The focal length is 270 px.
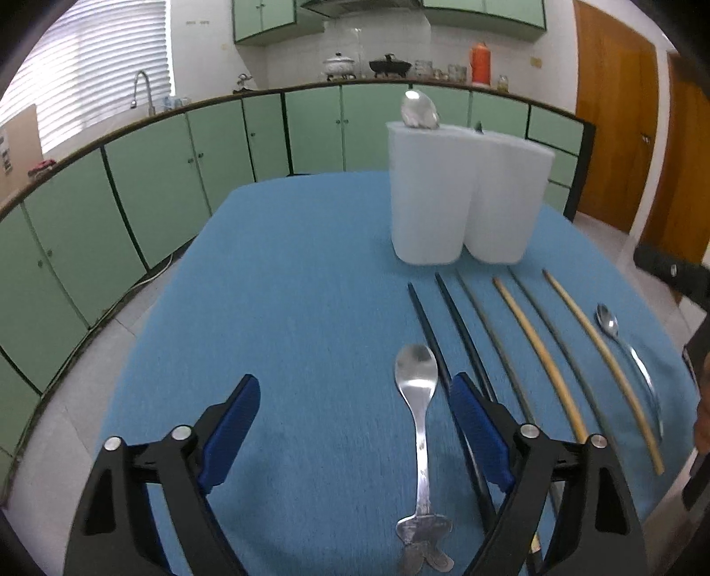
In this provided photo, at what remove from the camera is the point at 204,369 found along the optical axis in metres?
0.166

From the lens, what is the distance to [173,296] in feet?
0.736

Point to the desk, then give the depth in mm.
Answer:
(289, 288), 227 mm

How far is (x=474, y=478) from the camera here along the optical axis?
0.365 feet

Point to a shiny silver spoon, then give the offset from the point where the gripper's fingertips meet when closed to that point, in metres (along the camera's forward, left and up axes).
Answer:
[419, 398], offset (0.019, -0.038, -0.022)

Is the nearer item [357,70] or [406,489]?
[406,489]

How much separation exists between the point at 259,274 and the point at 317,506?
0.200 metres

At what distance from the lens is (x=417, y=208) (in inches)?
8.24

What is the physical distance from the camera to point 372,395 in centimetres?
15.4

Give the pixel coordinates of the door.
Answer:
(617, 133)

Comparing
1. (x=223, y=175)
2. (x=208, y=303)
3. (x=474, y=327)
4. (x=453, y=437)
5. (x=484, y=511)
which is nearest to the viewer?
(x=484, y=511)

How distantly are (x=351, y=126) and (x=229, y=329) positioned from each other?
1833 mm

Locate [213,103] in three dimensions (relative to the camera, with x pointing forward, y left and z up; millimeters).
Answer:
(1050, 784, 1100)

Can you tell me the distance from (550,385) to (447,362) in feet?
0.262

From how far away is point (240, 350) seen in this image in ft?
0.587

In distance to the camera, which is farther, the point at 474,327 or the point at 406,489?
the point at 474,327

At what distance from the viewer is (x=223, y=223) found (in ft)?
1.084

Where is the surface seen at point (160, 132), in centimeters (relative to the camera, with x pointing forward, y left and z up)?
(84.9, 92.2, 80.4)

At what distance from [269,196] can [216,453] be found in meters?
0.395

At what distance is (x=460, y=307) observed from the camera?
0.204 m
